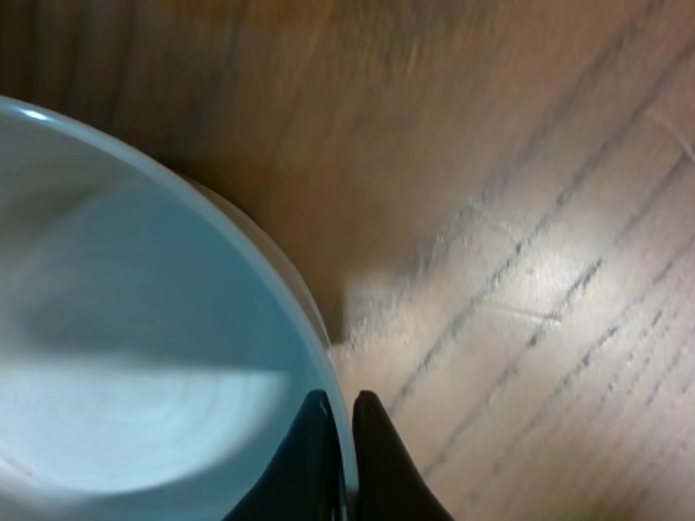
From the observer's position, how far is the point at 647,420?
0.414ft

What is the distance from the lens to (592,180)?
0.334 ft

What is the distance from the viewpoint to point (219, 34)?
0.284 feet

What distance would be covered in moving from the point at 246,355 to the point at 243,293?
1.5cm

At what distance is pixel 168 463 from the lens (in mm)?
114

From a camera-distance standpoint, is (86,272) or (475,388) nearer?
(86,272)

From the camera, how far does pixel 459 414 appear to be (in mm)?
121

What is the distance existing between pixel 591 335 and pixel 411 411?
1.89 inches

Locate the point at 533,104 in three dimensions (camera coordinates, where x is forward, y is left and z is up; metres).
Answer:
(0.095, -0.038, 0.032)

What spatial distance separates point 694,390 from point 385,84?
113 millimetres

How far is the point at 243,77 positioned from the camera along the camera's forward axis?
0.09 meters

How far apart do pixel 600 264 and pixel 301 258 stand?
69mm

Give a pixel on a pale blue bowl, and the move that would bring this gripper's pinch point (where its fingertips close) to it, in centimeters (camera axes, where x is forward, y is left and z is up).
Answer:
(99, 319), offset (0.7, 5.3, 2.2)

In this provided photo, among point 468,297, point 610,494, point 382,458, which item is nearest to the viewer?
point 382,458

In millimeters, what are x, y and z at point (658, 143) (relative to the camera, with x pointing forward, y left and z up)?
(100, -66, 25)

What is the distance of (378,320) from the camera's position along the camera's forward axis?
0.11 m

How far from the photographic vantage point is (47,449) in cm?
11.3

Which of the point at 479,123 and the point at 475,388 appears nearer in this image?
the point at 479,123
